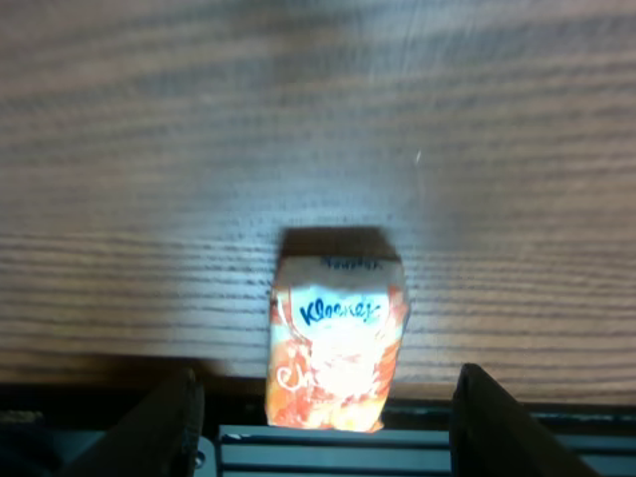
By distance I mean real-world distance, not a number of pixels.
dist the point at (298, 35) to the point at (585, 309) = 6.6 inches
distance camera to the point at (552, 38) = 5.7 inches
depth reading for the point at (298, 35) = 5.7 inches
the point at (267, 27)/the point at (585, 309) closer to camera = the point at (267, 27)
the point at (548, 194) distance from viewpoint = 6.6 inches
more distant of the point at (340, 80) / the point at (458, 321) = the point at (458, 321)
